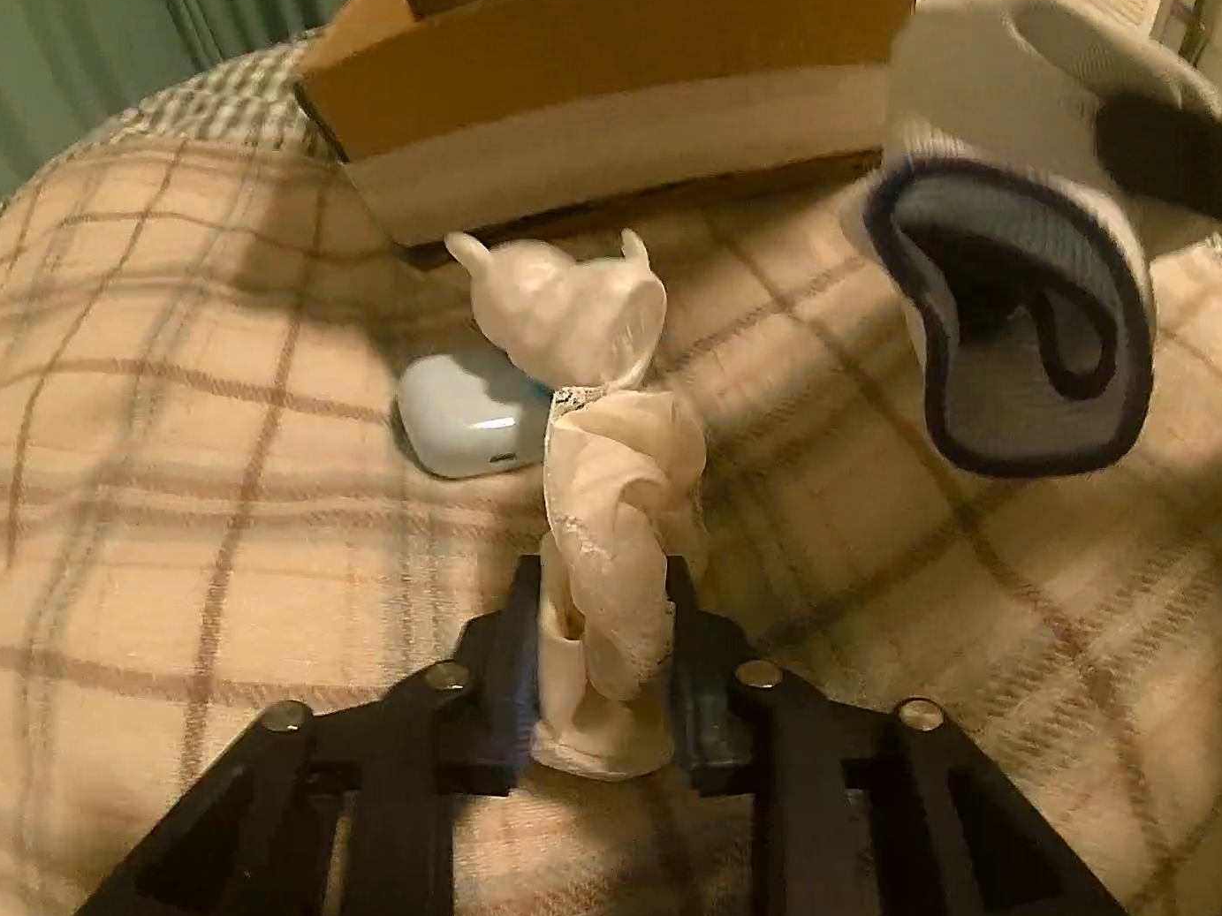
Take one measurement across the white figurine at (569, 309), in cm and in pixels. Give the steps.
Real size ≈ 6.0 cm
Endpoints: (473, 312), (666, 307)
Size in the image = √((666 − 473)² + (312 − 307)²) = 193 px
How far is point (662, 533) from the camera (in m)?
0.12
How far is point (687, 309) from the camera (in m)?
0.18
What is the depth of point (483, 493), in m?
0.15
